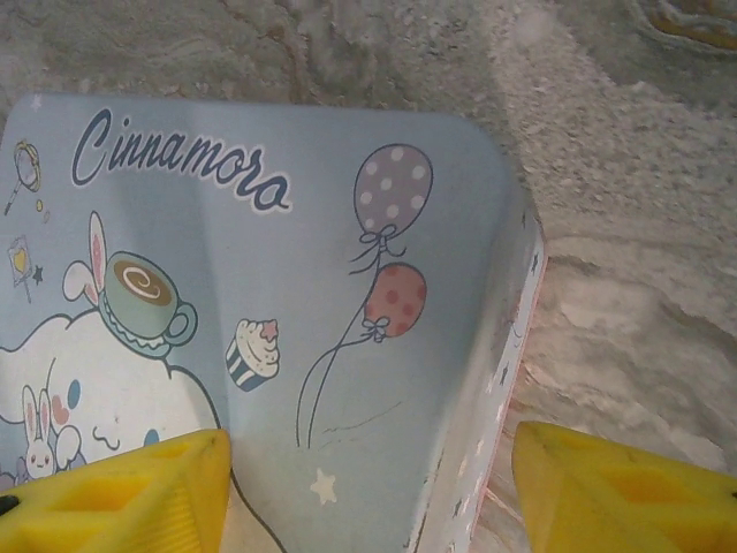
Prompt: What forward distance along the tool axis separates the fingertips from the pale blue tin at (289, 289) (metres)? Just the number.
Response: 0.012

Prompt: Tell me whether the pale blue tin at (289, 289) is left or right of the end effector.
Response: left

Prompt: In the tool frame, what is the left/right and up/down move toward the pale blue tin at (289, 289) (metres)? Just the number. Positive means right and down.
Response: -0.017, -0.031

